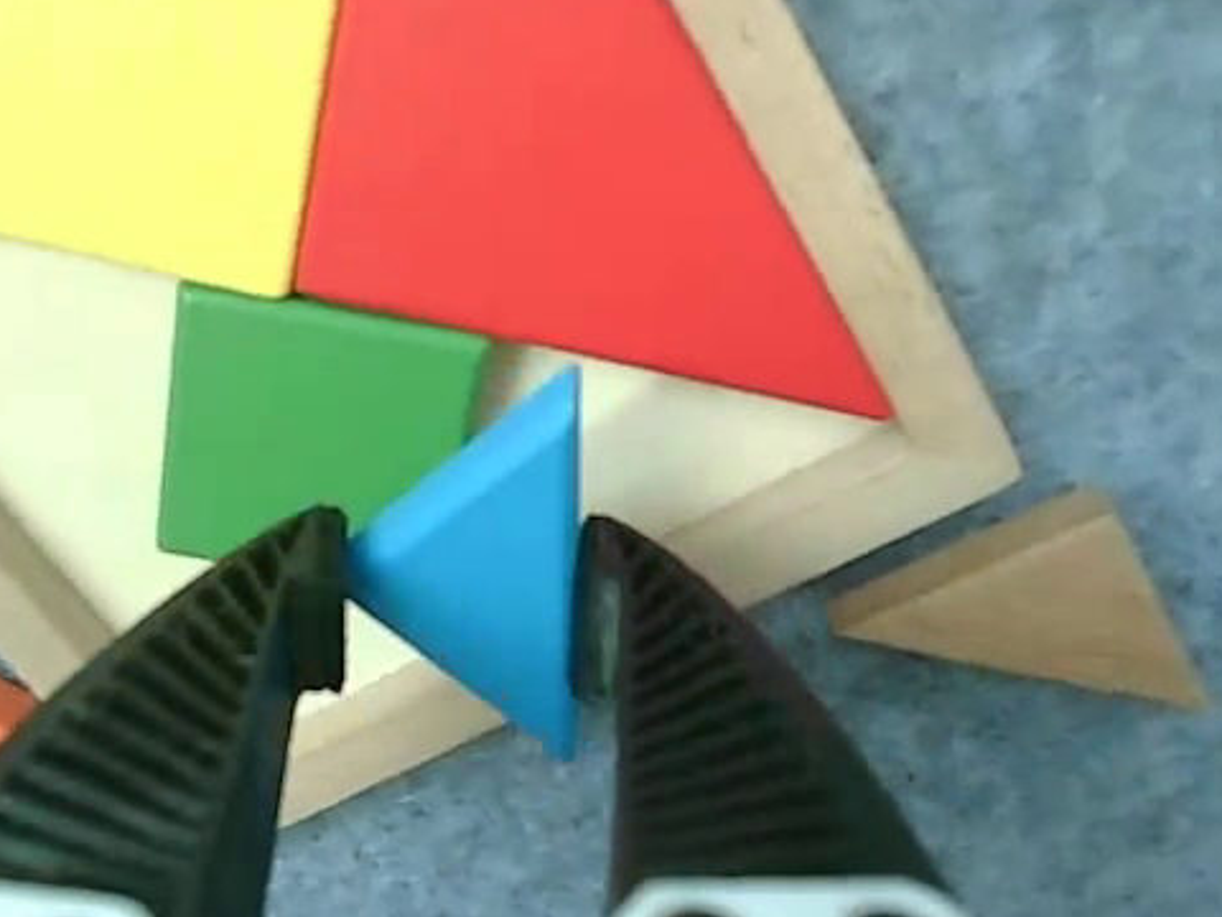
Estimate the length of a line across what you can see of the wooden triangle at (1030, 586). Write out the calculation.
Physical span ≈ 2.1 cm
Opposite edges: (1013, 671), (1048, 502)
Span in the image = √((1048 - 1013)² + (671 - 502)²) = 173 px
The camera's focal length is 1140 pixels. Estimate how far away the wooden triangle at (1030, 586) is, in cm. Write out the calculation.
Depth = focal length × physical span / span in the image = 1140 × 2.1 / 173 = 13.8 cm
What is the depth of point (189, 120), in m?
0.118
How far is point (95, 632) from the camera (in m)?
0.149
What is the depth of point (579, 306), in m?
0.123
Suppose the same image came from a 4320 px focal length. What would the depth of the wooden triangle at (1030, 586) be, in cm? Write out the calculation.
Depth = focal length × physical span / span in the image = 4320 × 2.1 / 173 = 52.4 cm
